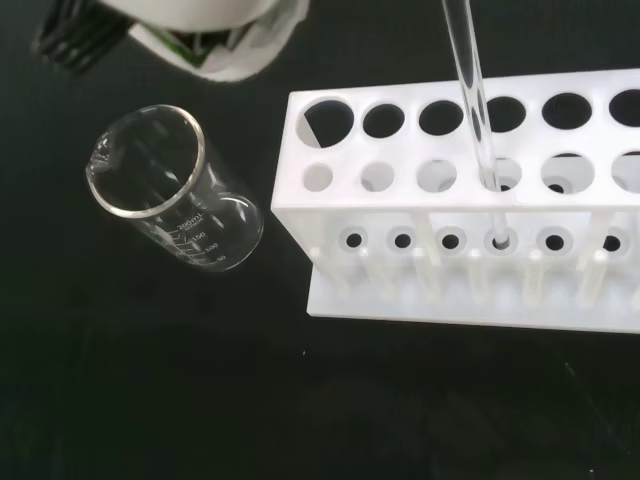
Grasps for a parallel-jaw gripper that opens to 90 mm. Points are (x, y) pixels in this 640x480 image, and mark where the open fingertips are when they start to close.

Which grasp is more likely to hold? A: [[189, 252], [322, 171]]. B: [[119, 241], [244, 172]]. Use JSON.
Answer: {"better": "B", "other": "slips"}

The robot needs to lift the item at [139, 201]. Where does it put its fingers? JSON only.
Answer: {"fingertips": [[114, 238], [227, 132]]}

